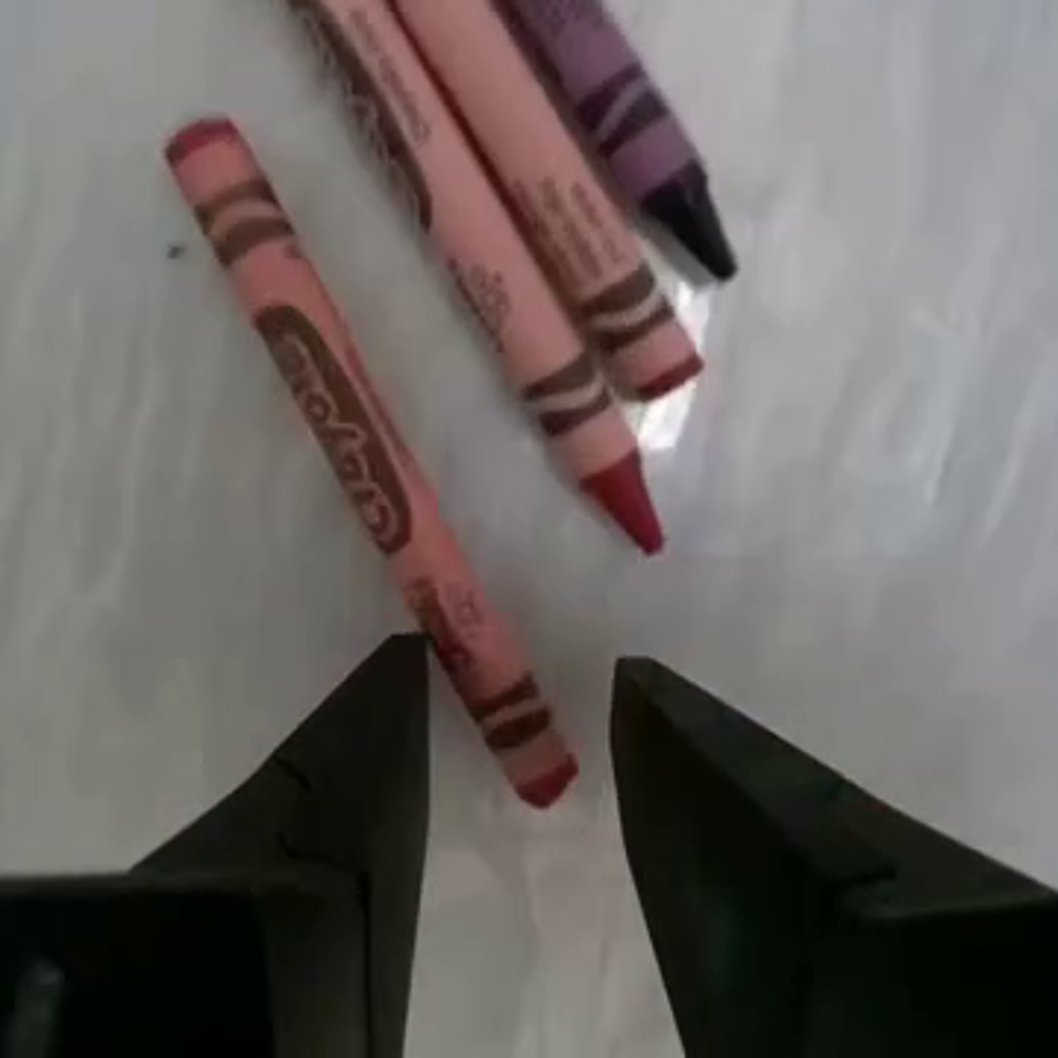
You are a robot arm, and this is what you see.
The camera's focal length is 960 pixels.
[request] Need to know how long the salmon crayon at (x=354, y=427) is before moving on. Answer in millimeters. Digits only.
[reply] 85
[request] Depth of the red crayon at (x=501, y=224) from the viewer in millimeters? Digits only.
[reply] 100
